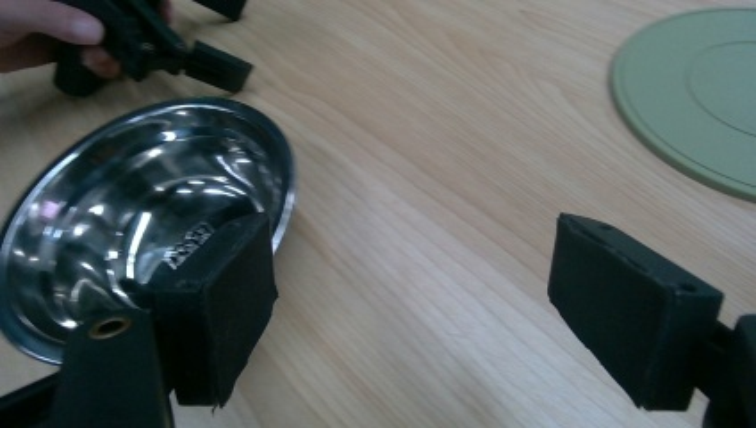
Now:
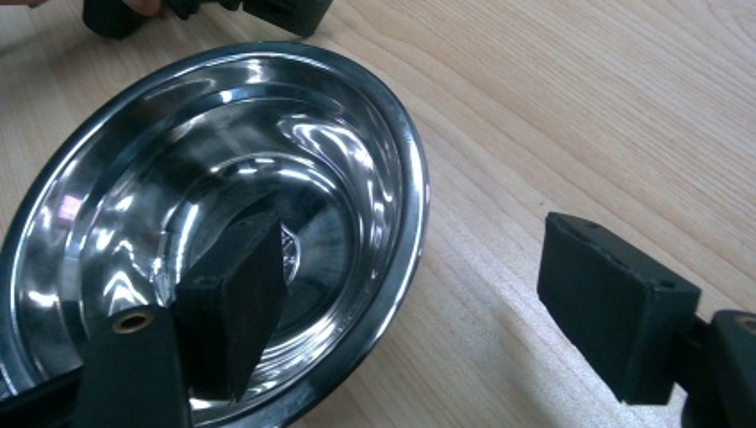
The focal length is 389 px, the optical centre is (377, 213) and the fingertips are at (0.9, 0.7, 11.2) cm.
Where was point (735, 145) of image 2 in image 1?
[522, 157]
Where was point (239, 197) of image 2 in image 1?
[178, 209]
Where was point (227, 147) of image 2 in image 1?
[169, 172]
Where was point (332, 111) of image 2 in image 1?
[249, 146]
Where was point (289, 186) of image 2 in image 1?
[217, 200]
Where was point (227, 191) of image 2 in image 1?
[171, 205]
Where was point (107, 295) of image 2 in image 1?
[73, 276]
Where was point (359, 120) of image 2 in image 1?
[267, 153]
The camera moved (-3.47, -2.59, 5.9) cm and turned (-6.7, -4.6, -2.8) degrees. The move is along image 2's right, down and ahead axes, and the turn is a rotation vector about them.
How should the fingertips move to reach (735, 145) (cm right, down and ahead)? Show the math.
Same point in image 1: (522, 157)
Lens distortion: small
Corrected for the turn = (522, 157) rotated by (6.7, 4.6, 2.8) degrees = (567, 115)
Disparity in x = 567 - 735 = -168 px
Pixels from centre = 567 - 377 = 190 px
Depth = (focal length * move right - pixels from centre * move ahead) / disparity = (389 * (-3.47) - 190 * 5.9) / (-168) = (-1349.83 - 1121) / (-168) = -2470.83 / (-168) = 14.7 cm
Right of the camera ~ 13.7 cm
Down from the camera ~ -2.6 cm
Offset = (right, down, depth) - fingertips = (13.7, -2.6, 14.7) - (0.9, 0.7, 11.2) = (12.8, -3.3, 3.5) cm
Would closing now pinch that exact spot? no
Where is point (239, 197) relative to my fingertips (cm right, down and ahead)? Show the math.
Same point in image 1: (178, 209)
Lens distortion: small
Corrected for the turn = (178, 209) rotated by (6.7, 4.6, 2.8) degrees = (216, 155)
Disparity in y = 155 - 197 = -42 px
Pixels from centre = 155 - 213 = -58 px
Depth = (focal length * move down - pixels from centre * move ahead) / disparity = (389 * (-2.59) - (-58) * 5.9) / (-42) = (-1007.51 - (-342.2)) / (-42) = -665.31 / (-42) = 15.8 cm
Right of the camera = (x - centre x) * depth / focal length = (239 - 377) * 15.8 / 389 = -5.6 cm
Down from the camera = (y - centre y) * depth / focal length = (197 - 213) * 15.8 / 389 = -0.6 cm
Offset = (right, down, depth) - fingertips = (-5.6, -0.6, 15.8) - (0.9, 0.7, 11.2) = (-6.5, -1.3, 4.6) cm
Would closing now pinch that exact spot? no
